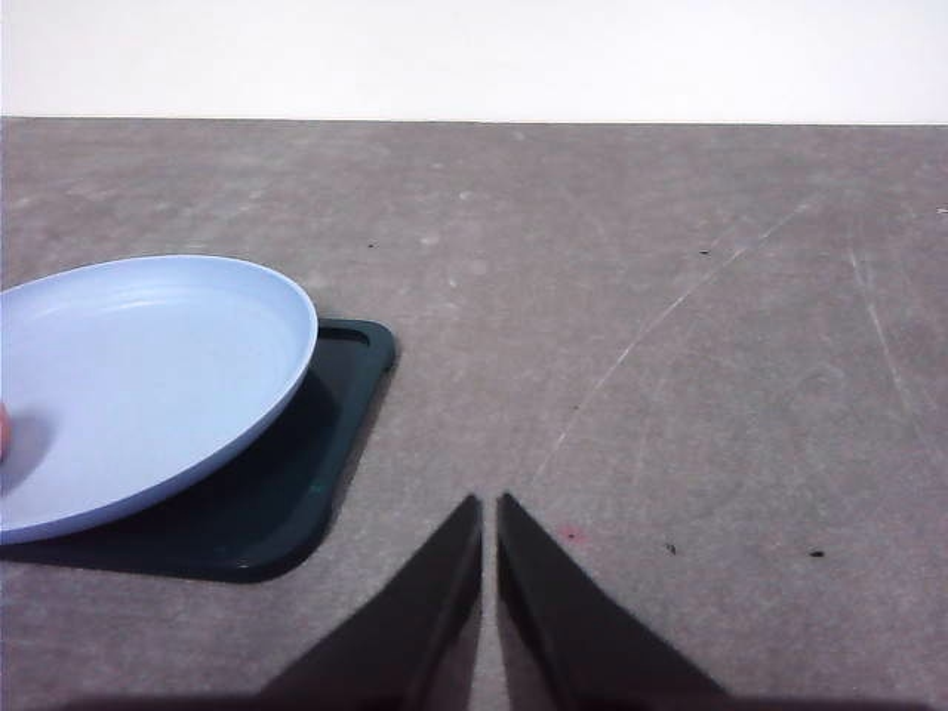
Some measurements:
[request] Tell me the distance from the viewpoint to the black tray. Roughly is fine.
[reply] 263 millimeters
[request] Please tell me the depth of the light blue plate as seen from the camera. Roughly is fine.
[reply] 324 millimeters
